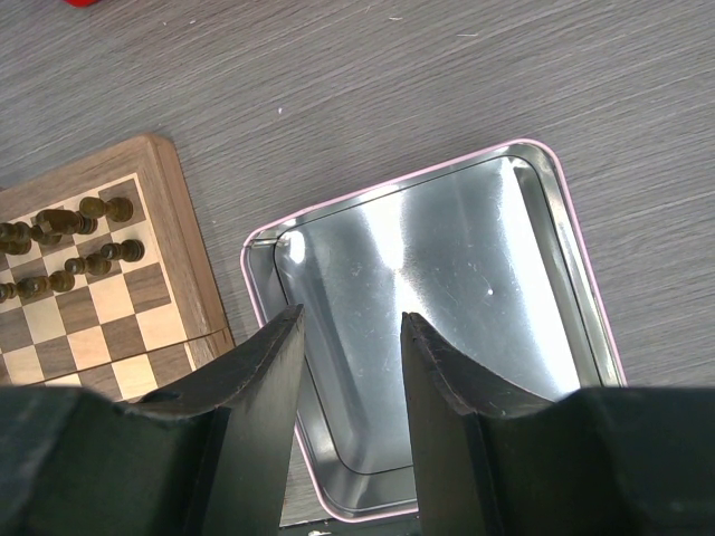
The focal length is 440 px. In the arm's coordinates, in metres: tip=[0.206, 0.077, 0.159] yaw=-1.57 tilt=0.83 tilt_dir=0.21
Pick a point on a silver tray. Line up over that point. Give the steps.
Silver tray: at (467, 242)
Where the gripper would land: (404, 279)
Offset right in the picture ≈ 0.040 m
Offset up in the picture ≈ 0.025 m
Picture right, in the arm's axes = (cos(yaw), sin(yaw)) = (cos(-1.57), sin(-1.57)) = (0.001, -1.000)
Picture up, in the arm's axes = (-sin(yaw), cos(yaw)) = (1.000, 0.001)
Move = offset right × picture right + offset up × picture up = 0.040 × (0.001, -1.000) + 0.025 × (1.000, 0.001) = (0.025, -0.040) m
New position = tip + move = (0.206, 0.077) + (0.025, -0.040) = (0.231, 0.037) m
Length of the move = √(0.025² + (-0.040)²) = 0.047 m
Already lined up (within 0.02 m)? 0.047 ≥ 0.02, so no
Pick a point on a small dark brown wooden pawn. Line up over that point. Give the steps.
Small dark brown wooden pawn: at (95, 265)
Where the gripper would land: (404, 279)
Offset right in the picture ≈ -0.210 m
Offset up in the picture ≈ 0.008 m
Picture right, in the arm's axes = (cos(yaw), sin(yaw)) = (cos(-1.57), sin(-1.57)) = (0.001, -1.000)
Picture up, in the arm's axes = (-sin(yaw), cos(yaw)) = (1.000, 0.001)
Move = offset right × picture right + offset up × picture up = -0.210 × (0.001, -1.000) + 0.008 × (1.000, 0.001) = (0.008, 0.210) m
New position = tip + move = (0.206, 0.077) + (0.008, 0.210) = (0.214, 0.287) m
Length of the move = √(0.008² + 0.210²) = 0.210 m
Already lined up (within 0.02 m)? 0.210 ≥ 0.02, so no
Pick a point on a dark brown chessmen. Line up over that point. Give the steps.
Dark brown chessmen: at (117, 209)
Where the gripper would land: (404, 279)
Offset right in the picture ≈ -0.190 m
Offset up in the picture ≈ 0.046 m
Picture right, in the arm's axes = (cos(yaw), sin(yaw)) = (cos(-1.57), sin(-1.57)) = (0.001, -1.000)
Picture up, in the arm's axes = (-sin(yaw), cos(yaw)) = (1.000, 0.001)
Move = offset right × picture right + offset up × picture up = -0.190 × (0.001, -1.000) + 0.046 × (1.000, 0.001) = (0.046, 0.190) m
New position = tip + move = (0.206, 0.077) + (0.046, 0.190) = (0.252, 0.267) m
Length of the move = √(0.046² + 0.190²) = 0.195 m
Already lined up (within 0.02 m)? 0.195 ≥ 0.02, so no
